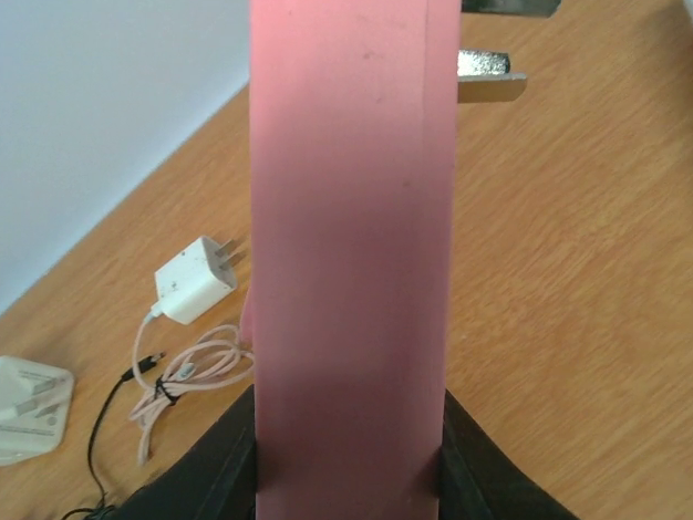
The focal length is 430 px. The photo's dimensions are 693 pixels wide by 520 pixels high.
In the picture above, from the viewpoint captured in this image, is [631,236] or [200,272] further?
[200,272]

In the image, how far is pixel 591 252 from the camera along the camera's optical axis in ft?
0.617

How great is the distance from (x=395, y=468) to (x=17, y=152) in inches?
17.27

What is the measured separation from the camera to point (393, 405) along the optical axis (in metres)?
0.063

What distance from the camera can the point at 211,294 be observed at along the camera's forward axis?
0.272 metres

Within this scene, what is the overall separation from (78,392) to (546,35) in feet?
1.298

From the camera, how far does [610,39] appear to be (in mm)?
230

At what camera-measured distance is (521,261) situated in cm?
20.1

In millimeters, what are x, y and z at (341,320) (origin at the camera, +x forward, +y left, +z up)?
(61, 1, -8)

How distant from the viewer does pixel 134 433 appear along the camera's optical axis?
0.271 meters

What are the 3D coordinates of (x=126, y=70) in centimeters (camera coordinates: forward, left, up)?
(36.7, 18.9, 16.3)

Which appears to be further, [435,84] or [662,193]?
[662,193]

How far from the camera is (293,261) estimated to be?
0.199ft

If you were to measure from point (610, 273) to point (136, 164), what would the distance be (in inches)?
16.34

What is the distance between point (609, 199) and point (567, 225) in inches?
0.82

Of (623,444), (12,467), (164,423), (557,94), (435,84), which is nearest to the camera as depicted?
(435,84)

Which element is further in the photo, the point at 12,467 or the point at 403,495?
the point at 12,467

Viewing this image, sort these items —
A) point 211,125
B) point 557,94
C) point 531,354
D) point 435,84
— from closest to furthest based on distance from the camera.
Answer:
point 435,84, point 531,354, point 557,94, point 211,125

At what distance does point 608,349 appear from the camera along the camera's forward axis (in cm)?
16.9

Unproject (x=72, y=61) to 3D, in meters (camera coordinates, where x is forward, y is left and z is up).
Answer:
(0.345, 0.222, 0.161)

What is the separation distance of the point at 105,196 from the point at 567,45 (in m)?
0.416

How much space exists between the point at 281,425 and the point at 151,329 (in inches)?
10.92

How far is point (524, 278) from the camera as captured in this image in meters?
0.197
